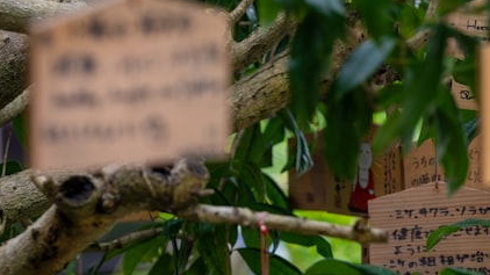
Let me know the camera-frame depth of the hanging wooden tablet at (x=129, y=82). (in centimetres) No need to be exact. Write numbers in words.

one hundred six centimetres

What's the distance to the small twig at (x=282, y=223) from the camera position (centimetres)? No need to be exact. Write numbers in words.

one hundred twenty-one centimetres

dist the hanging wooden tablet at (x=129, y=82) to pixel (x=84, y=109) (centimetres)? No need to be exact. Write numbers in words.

three centimetres

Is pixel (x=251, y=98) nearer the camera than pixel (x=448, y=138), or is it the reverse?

pixel (x=448, y=138)

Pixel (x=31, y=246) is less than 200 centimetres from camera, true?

yes

